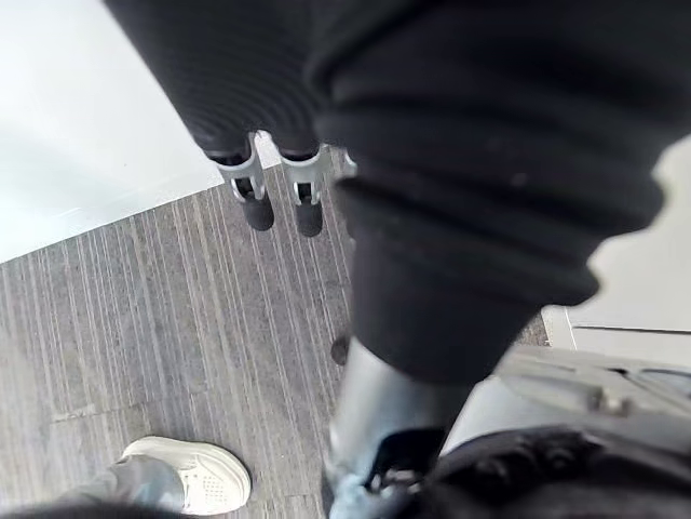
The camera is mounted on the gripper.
> The grey plank floor at (162, 313) is it farther from camera than pixel (388, 396)?
yes
> Pixel (24, 216) is it farther from camera than pixel (352, 481)?
yes
> Pixel (385, 331) is it farther from camera than pixel (70, 98)?
no
> Pixel (117, 227) is it farther from camera than pixel (665, 184)?
yes
> How far apart are pixel (352, 481) and the grey plank floor at (162, 313) in real space, point to point? Say it as you would aloud.
sixty-four centimetres
